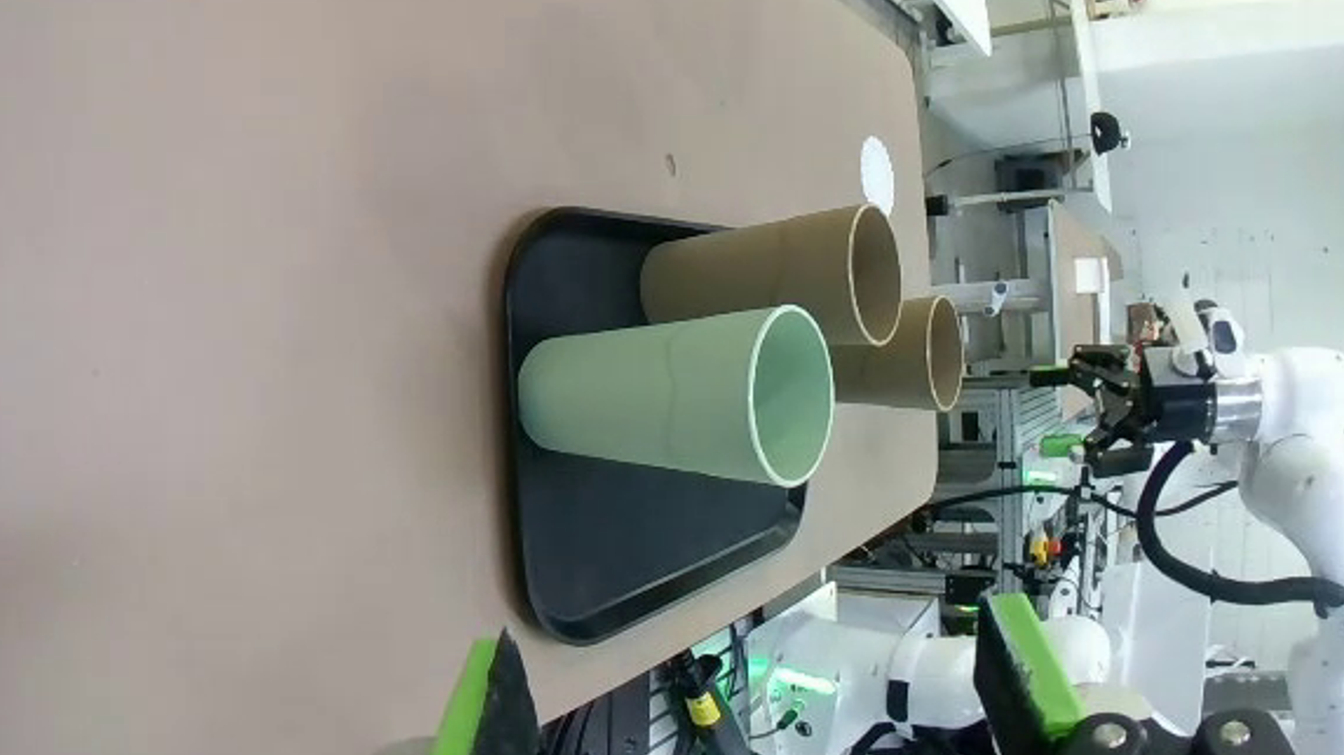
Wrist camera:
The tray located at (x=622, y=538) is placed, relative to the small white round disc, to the left in this shot.
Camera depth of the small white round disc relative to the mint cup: farther.
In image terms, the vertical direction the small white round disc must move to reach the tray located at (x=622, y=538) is down.
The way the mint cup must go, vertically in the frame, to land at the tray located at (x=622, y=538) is down.
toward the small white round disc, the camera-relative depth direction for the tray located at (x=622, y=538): farther
